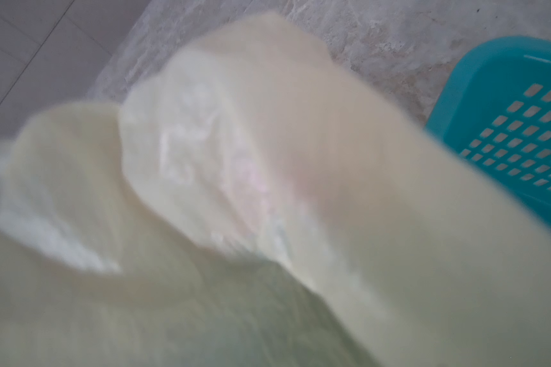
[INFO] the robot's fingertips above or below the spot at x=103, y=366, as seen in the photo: above
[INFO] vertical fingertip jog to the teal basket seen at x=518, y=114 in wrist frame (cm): 7.0 up
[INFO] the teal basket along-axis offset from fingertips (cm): 10.4
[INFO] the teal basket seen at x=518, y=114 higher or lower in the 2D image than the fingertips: higher
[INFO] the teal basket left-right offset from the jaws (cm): 16.4 right
